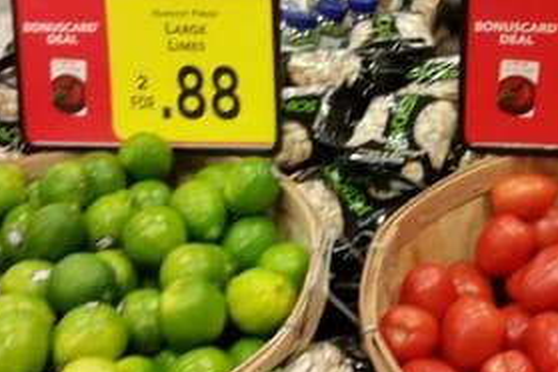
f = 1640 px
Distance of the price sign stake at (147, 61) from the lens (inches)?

46.0 inches.

